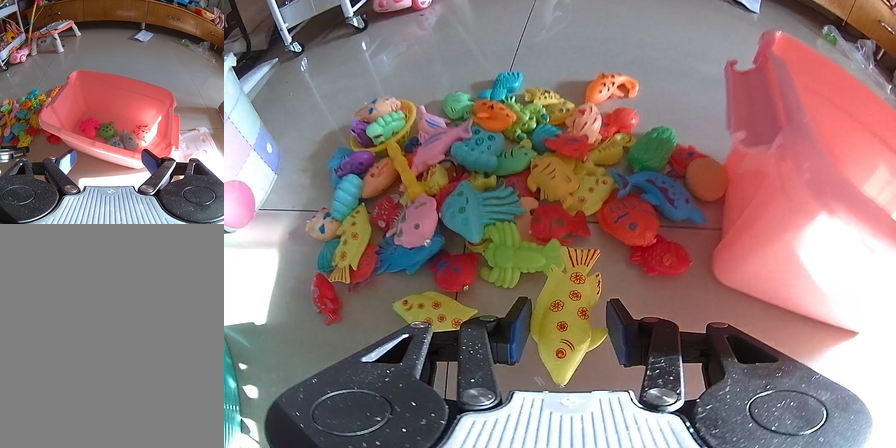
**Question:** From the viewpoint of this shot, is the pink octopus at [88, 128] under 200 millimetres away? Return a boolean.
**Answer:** False

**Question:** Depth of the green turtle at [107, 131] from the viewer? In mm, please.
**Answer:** About 367 millimetres from the camera.

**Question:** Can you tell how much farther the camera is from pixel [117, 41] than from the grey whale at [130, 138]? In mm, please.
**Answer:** Around 449 millimetres deeper.

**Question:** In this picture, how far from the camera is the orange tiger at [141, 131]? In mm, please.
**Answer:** I'd estimate 370 millimetres.

